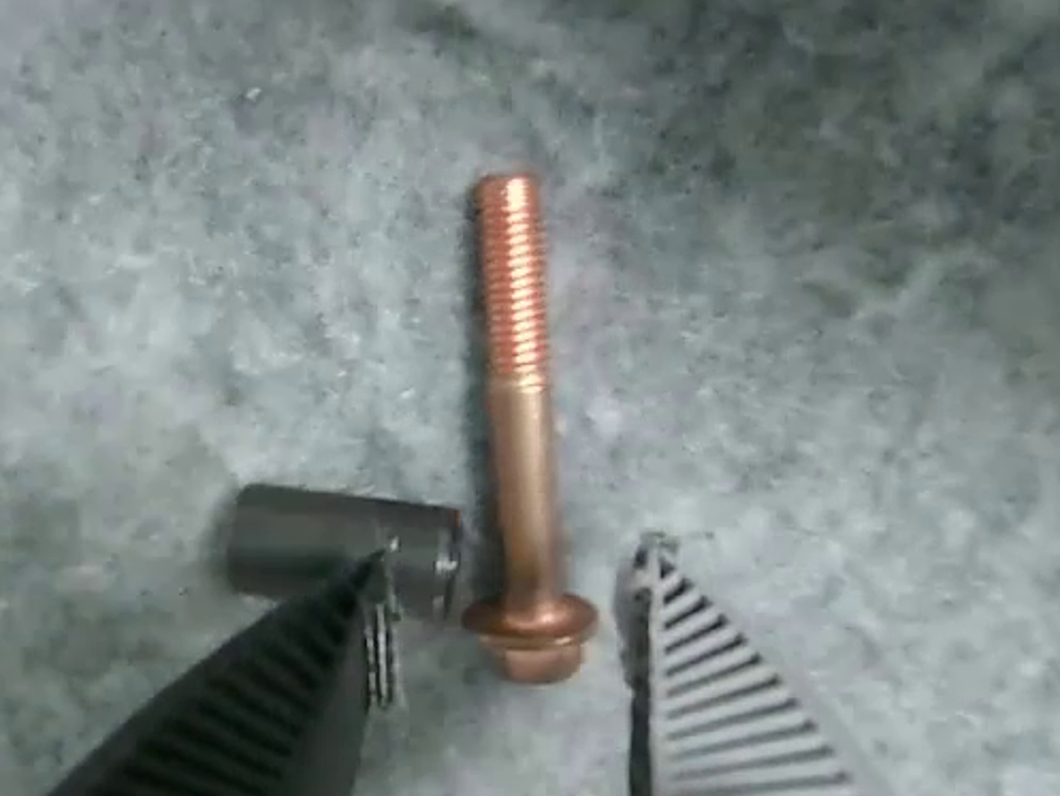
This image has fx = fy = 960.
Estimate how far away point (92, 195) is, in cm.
15.1
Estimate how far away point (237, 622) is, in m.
0.169
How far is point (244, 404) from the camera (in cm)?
15.6
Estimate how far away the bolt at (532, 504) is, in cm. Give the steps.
Real size ≈ 7.0 cm
Edges: (528, 682), (540, 212)
Size in the image = √((540 - 528)² + (682 - 212)²) = 470 px
Depth = focal length · real size / size in the image = 960 · 7.0 / 470 = 14.3 cm
